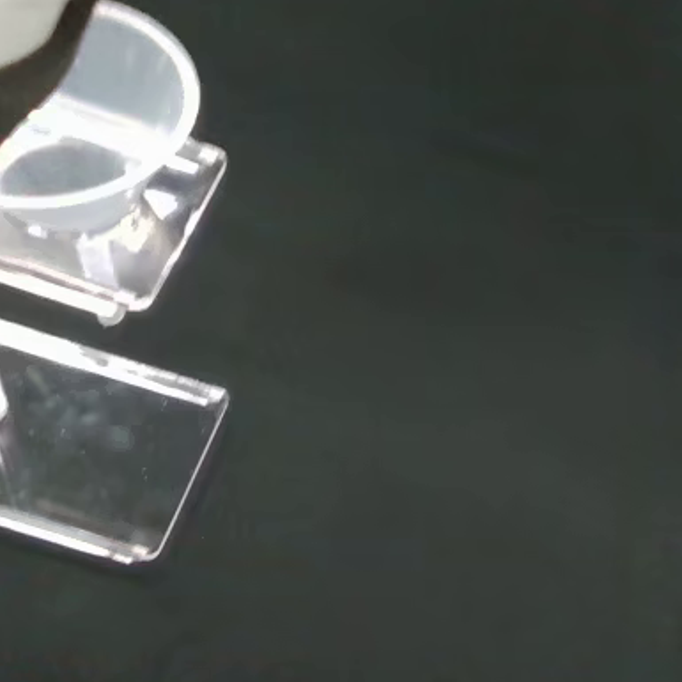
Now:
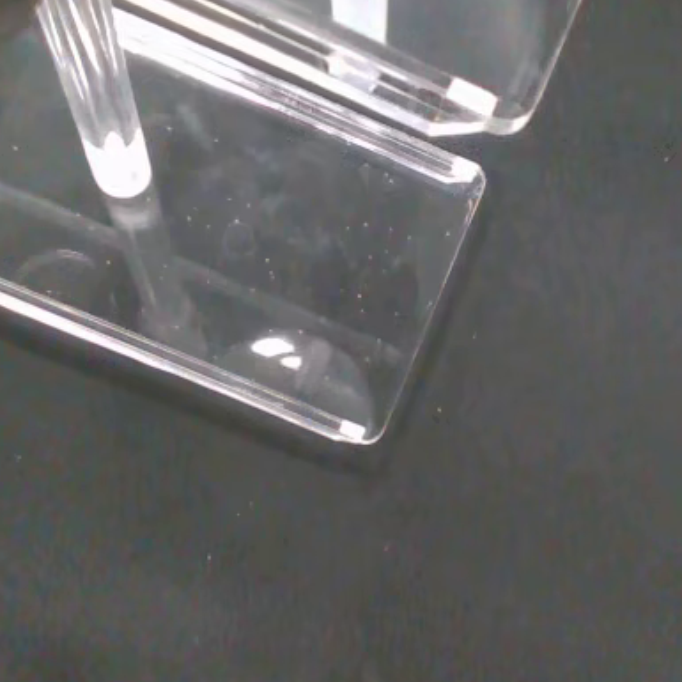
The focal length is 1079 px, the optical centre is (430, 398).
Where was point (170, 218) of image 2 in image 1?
[18, 433]
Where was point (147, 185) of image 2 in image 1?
[4, 413]
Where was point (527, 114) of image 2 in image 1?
[150, 297]
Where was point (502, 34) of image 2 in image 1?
[140, 268]
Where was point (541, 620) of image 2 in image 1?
[267, 664]
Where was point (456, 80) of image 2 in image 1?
[119, 286]
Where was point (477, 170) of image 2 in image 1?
[223, 393]
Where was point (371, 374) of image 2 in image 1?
[151, 518]
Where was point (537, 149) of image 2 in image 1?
[262, 379]
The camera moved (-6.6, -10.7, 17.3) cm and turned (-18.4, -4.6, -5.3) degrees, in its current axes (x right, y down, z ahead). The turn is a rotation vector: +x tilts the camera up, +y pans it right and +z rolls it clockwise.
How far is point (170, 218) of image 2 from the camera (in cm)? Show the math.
Same point in image 1: (18, 433)
Lens distortion: small
With the camera's turn undone = (18, 433) rotated by (18.4, 4.6, 5.3) degrees = (113, 46)
Disparity in y = 46 - 218 = -172 px
Pixels from centre = 46 - 398 = -352 px
Depth = (focal length * move down - pixels from centre * move ahead) / disparity = (1079 * (-10.7) - (-352) * 17.3) / (-172) = (-11545.3 - (-6089.6)) / (-172) = -5455.7 / (-172) = 31.7 cm
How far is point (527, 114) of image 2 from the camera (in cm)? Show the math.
Same point in image 1: (150, 297)
Lens distortion: small
With the camera's turn undone = (150, 297) rotated by (18.4, 4.6, 5.3) degrees = (249, -95)
Disparity in x = 249 - 527 = -278 px
Pixels from centre = 249 - 430 = -181 px
Depth = (focal length * move right - pixels from centre * move ahead) / disparity = (1079 * (-6.6) - (-181) * 17.3) / (-278) = (-7121.4 - (-3131.3)) / (-278) = -3990.1 / (-278) = 14.4 cm
